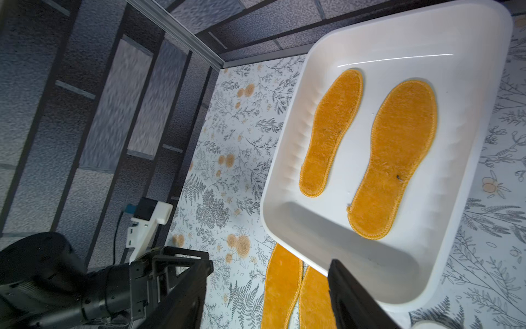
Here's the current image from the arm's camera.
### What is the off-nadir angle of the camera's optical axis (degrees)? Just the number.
41

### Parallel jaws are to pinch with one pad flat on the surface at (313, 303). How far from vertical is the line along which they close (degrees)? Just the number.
2

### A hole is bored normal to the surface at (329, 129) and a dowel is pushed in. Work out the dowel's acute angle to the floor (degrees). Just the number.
87

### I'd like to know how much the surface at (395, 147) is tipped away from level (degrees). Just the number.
3

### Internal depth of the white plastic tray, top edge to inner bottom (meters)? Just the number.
0.07

